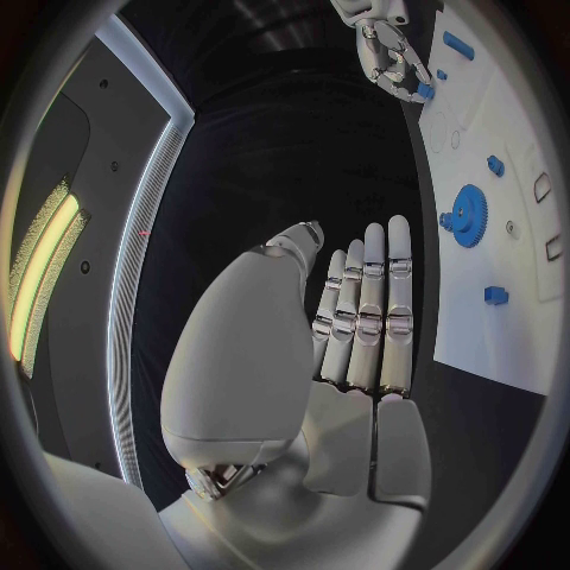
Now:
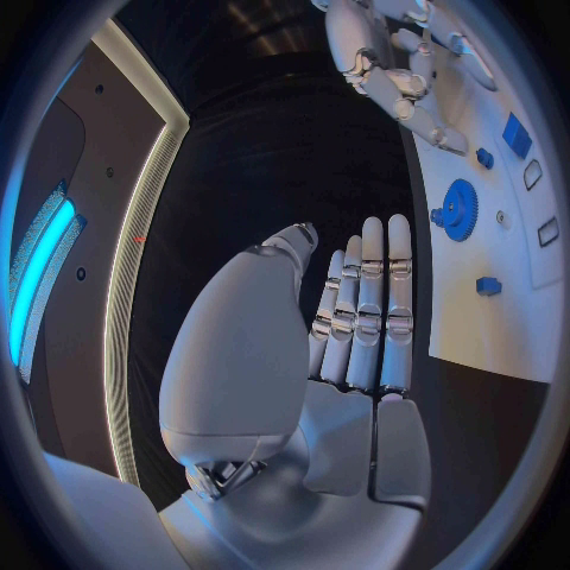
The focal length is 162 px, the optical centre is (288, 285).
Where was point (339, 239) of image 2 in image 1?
[343, 238]
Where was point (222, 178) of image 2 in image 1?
[228, 174]
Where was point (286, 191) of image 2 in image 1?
[292, 188]
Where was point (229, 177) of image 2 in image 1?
[235, 173]
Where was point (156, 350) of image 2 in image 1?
[159, 344]
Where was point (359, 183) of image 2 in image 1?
[366, 182]
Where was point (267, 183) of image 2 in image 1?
[273, 179]
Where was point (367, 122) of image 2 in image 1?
[375, 121]
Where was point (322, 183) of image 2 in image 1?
[329, 181]
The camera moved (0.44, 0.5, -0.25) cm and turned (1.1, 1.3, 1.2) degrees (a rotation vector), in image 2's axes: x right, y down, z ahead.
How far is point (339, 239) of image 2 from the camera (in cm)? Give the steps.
Same point in image 1: (343, 238)
Lens distortion: too large to triangulate
Estimated depth ≈ 54.0 cm
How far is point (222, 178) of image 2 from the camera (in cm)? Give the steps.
Same point in image 1: (228, 174)
Lens distortion: too large to triangulate
Estimated depth ≈ 76.9 cm
